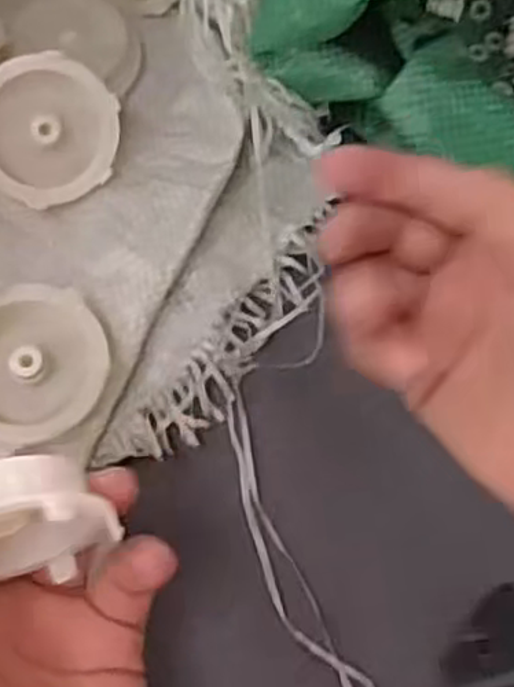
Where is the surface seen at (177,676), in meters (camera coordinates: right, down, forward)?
(-0.027, 0.111, 0.312)

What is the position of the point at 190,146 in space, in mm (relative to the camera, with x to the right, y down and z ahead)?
(-27, -81, 362)

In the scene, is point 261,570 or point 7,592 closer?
point 7,592

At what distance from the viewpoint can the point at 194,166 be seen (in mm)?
356

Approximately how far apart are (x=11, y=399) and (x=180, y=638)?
10.3 cm

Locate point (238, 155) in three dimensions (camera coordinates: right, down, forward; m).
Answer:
(-0.007, -0.074, 0.351)

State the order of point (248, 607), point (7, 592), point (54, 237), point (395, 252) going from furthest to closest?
point (54, 237) → point (248, 607) → point (395, 252) → point (7, 592)

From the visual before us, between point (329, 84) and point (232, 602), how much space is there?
0.192 metres

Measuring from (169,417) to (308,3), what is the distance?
0.154 m

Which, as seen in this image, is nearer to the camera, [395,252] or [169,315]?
[395,252]

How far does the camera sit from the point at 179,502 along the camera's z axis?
12.94 inches

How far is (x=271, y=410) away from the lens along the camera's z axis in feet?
1.088

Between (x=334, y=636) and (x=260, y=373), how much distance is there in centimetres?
9.3

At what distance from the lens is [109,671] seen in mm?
266

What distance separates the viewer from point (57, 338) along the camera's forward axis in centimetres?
32.9

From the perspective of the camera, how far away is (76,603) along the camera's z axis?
27.1cm

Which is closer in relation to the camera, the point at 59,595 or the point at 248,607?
the point at 59,595

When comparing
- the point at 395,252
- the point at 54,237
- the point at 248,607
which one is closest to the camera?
the point at 395,252

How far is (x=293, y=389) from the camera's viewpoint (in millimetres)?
334

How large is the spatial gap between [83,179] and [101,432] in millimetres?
102

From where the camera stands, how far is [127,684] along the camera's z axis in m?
0.269

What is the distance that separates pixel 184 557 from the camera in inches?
12.74

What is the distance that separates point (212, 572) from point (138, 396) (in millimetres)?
67
